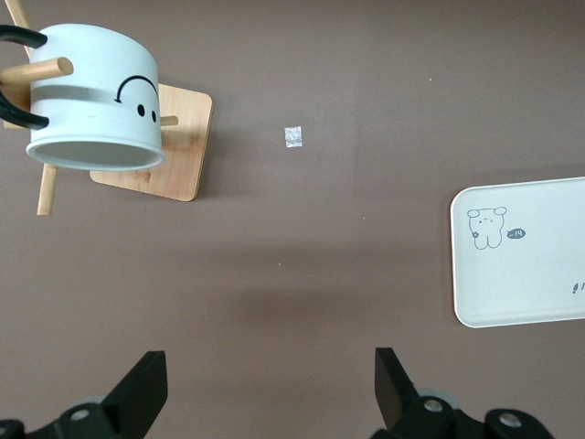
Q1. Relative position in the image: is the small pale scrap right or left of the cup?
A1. right

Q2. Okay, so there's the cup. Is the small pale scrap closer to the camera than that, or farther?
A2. farther

